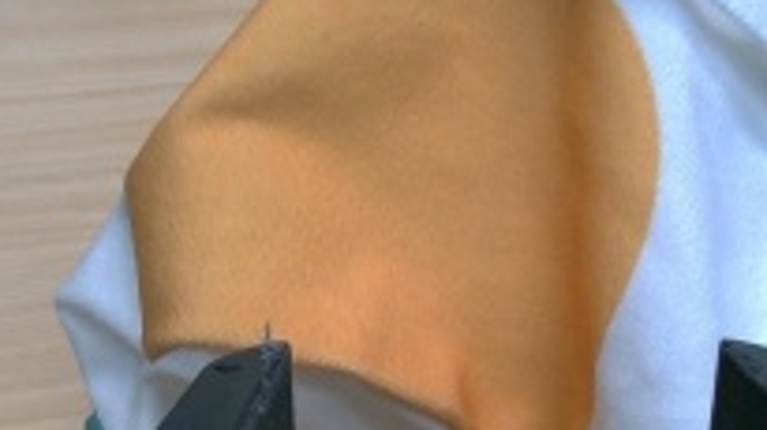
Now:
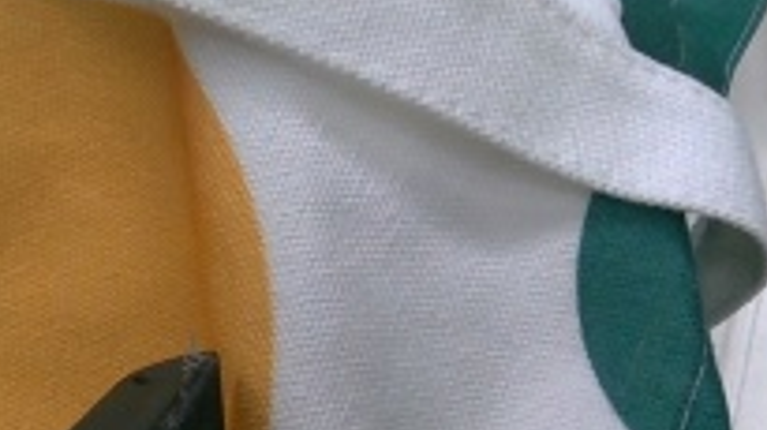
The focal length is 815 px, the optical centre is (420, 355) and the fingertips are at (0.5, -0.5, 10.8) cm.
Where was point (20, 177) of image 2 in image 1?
[433, 51]
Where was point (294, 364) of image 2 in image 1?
[674, 181]
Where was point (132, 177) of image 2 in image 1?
[505, 69]
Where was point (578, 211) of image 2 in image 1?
out of view
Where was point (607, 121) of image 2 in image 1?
out of view
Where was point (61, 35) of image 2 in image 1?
out of view
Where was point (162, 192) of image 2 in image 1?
[527, 83]
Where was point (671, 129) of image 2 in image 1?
out of view
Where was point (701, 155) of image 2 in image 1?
out of view
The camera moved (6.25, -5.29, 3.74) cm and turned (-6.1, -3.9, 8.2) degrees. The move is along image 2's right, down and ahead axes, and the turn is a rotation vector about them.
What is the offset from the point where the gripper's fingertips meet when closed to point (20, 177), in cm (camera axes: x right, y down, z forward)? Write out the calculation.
Match in image 1: (433, 51)
Lens distortion: small
Corrected for the turn = (433, 51) rotated by (6.1, 3.9, -8.2) degrees = (438, -55)
Parallax in x = 438 - 20 = 418 px
Pixels from centre = 438 - 420 = 18 px
Depth = (focal length × move right - pixels from centre × move ahead) / parallax = (815 × 6.25 - 18 × 3.74) / 418 = (5093.75 - 67.32) / 418 = 5026.43 / 418 = 12.0 cm
Right of the camera = (x - centre x) × depth / focal length = (20 - 420) × 12.0 / 815 = -5.9 cm
Down from the camera = (y - centre y) × depth / focal length = (177 - 355) × 12.0 / 815 = -2.6 cm
Offset = (right, down, depth) - fingertips = (-5.9, -2.6, 12.0) - (0.5, -0.5, 10.8) = (-6.4, -2.1, 1.2) cm
Between the fingers? no
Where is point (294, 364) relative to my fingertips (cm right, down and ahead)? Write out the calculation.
Match in image 1: (674, 181)
Lens distortion: small
Corrected for the turn = (674, 181) rotated by (6.1, 3.9, -8.2) degrees = (710, 42)
Parallax in x = 710 - 294 = 416 px
Pixels from centre = 710 - 420 = 290 px
Depth = (focal length × move right - pixels from centre × move ahead) / parallax = (815 × 6.25 - 290 × 3.74) / 416 = (5093.75 - 1084.6) / 416 = 4009.15 / 416 = 9.6 cm
Right of the camera = (x - centre x) × depth / focal length = (294 - 420) × 9.6 / 815 = -1.5 cm
Down from the camera = (y - centre y) × depth / focal length = (364 - 355) × 9.6 / 815 = 0.1 cm
Offset = (right, down, depth) - fingertips = (-1.5, 0.1, 9.6) - (0.5, -0.5, 10.8) = (-2.0, 0.6, -1.2) cm
Between the fingers? yes
